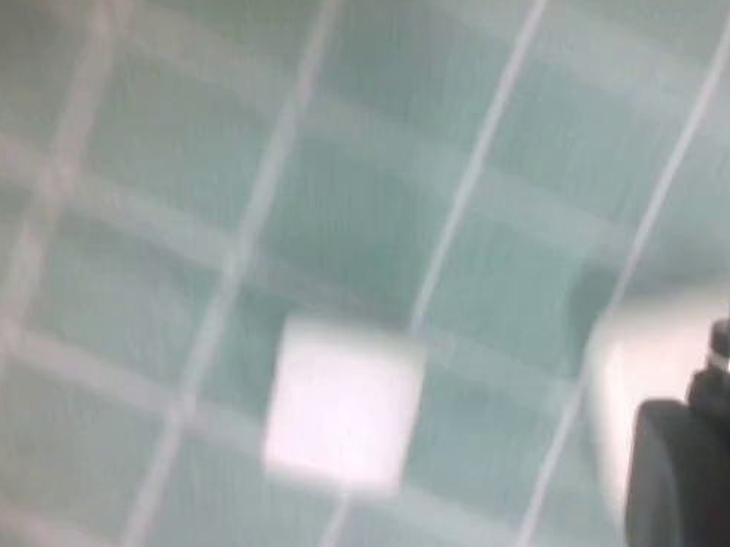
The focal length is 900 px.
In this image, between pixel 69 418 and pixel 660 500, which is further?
pixel 69 418

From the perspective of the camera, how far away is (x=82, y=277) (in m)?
0.326

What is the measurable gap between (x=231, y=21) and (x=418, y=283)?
11.0cm

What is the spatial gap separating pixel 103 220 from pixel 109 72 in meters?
0.051

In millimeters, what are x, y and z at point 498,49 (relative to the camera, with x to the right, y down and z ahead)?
(47, -78, 317)

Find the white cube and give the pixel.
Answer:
(342, 400)

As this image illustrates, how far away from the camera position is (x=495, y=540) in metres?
0.315

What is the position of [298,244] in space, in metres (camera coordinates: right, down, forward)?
(-0.023, -0.010, 0.318)

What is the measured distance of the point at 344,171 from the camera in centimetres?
31.8

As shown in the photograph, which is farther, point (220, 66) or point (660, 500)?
point (220, 66)

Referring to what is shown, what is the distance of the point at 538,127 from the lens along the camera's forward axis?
1.047ft

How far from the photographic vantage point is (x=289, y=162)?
0.317 meters

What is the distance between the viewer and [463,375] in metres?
0.324

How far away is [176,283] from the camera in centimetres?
32.7

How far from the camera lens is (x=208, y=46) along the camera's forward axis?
1.035ft

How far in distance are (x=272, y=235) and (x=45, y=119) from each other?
0.085m

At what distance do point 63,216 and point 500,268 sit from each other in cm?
15.5
